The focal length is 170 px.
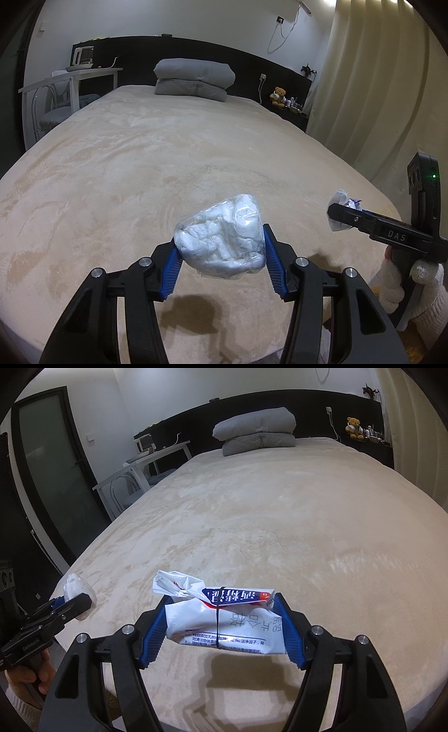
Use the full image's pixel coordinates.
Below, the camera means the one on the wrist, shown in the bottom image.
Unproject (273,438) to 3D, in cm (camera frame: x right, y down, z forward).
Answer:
(40.2, -90.6, 108.2)

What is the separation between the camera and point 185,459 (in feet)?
5.764

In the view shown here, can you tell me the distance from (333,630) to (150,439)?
1.923 m

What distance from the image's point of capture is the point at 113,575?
1.191ft

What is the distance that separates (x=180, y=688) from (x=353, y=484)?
650 mm

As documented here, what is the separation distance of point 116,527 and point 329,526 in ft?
2.412

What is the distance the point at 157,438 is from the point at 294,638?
226.9 centimetres

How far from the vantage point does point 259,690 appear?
0.140 m

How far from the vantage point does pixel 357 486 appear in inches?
14.83

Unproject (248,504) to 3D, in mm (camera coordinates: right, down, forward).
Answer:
(71, -129, 434)

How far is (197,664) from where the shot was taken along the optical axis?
179 mm

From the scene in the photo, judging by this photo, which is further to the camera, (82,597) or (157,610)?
(82,597)

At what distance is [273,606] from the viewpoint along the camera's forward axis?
0.096 m

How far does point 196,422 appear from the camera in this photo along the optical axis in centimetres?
146.6

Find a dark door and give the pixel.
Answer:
[53,480]

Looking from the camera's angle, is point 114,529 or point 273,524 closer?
point 273,524

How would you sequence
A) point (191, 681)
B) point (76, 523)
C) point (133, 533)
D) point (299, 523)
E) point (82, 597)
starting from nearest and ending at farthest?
point (82, 597) → point (191, 681) → point (299, 523) → point (133, 533) → point (76, 523)

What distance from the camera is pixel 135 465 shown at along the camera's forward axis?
0.953 meters
